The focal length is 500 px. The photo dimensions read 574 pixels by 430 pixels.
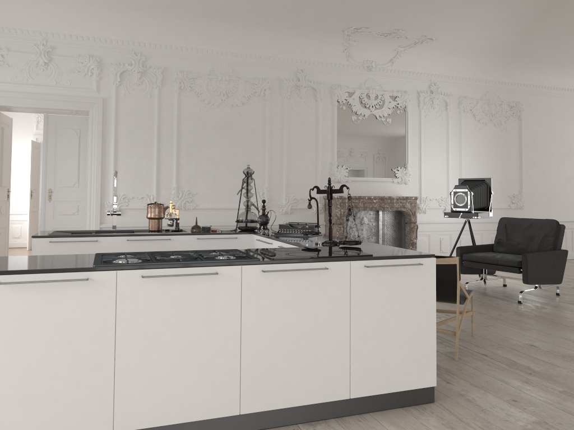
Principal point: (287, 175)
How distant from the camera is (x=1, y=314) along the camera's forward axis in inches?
86.9

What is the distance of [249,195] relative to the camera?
4.90 metres

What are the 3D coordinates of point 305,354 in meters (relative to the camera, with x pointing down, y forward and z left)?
(0.97, 2.69, -0.10)

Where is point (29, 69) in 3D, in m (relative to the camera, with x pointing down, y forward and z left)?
(-1.45, 6.77, 3.51)

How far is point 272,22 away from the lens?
739 cm

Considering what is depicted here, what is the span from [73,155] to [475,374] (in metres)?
6.25

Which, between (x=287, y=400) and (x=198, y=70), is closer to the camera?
(x=287, y=400)

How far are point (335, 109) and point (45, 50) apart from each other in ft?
14.5

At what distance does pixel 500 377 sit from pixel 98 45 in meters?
6.42

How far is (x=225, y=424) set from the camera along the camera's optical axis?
8.34 feet

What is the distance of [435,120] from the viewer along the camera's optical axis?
8984 mm

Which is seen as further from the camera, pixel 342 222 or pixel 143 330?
pixel 342 222

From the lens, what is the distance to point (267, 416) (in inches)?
103

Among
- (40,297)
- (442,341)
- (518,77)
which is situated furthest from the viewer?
(518,77)

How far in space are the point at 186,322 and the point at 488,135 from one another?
8277mm

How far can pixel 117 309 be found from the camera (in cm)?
237

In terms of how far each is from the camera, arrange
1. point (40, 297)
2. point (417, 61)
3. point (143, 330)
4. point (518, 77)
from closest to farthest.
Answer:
point (40, 297) < point (143, 330) < point (417, 61) < point (518, 77)

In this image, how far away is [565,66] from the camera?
380 inches

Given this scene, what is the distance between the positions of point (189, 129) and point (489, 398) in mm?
5594

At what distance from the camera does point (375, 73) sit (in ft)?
28.1

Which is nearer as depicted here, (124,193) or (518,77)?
(124,193)

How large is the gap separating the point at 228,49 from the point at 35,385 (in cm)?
619

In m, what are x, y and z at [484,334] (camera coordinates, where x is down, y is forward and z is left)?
(1.43, 4.46, -1.78)
